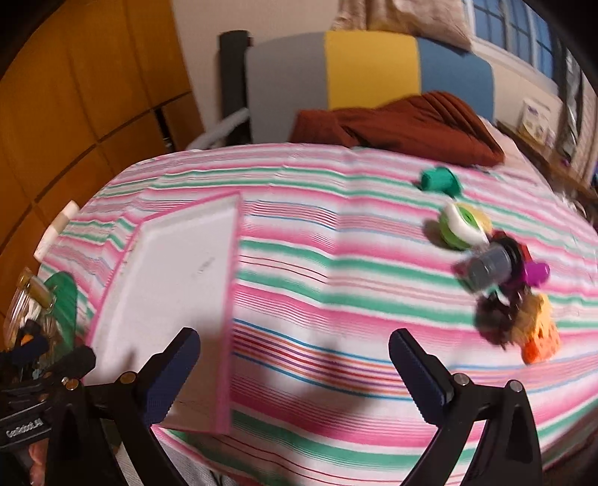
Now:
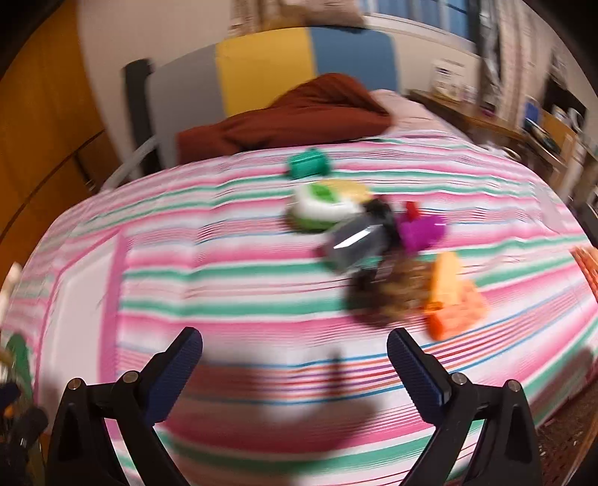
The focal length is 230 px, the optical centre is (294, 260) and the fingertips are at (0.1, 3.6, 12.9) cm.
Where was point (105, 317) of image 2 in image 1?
[227, 285]
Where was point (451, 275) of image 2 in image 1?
[545, 313]
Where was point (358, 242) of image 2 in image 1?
[495, 270]
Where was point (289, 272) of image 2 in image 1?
[436, 282]
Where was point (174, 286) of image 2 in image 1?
[315, 269]
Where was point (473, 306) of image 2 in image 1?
[553, 342]
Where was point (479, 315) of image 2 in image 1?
[555, 350]
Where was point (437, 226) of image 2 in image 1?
[544, 270]
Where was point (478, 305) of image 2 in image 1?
[556, 342]
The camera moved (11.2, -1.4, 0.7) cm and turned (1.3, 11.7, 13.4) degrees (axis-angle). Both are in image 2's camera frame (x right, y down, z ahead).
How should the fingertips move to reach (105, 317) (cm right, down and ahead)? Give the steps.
Same point in image 1: (227, 285)
Lens distortion: too large to triangulate
Depth ≈ 18.5 cm
Right of the camera ≈ -20.9 cm
Down from the camera ≈ 6.3 cm
Offset = (right, down, depth) - fingertips = (-20.9, 6.3, 18.5) - (0.1, 3.6, 12.9) = (-21.0, 2.7, 5.6) cm
Between the fingers? no
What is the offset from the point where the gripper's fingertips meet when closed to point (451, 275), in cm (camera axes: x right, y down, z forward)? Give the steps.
Same point in image 1: (545, 313)
Lens distortion: too large to triangulate
Depth ≈ 17.6 cm
Right of the camera ≈ 14.5 cm
Down from the camera ≈ 1.4 cm
Offset = (right, down, depth) - fingertips = (14.5, 1.4, 17.6) - (0.1, 3.6, 12.9) = (14.4, -2.2, 4.7) cm
Between the fingers? no
